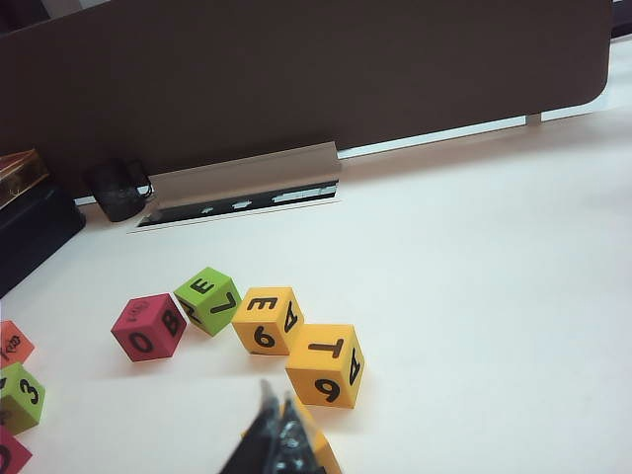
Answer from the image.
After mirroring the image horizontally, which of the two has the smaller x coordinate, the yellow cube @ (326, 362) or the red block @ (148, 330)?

The yellow cube.

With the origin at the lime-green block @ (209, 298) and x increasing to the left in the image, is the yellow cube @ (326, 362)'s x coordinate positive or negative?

Negative.

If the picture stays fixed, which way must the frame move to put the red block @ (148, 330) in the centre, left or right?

Left.

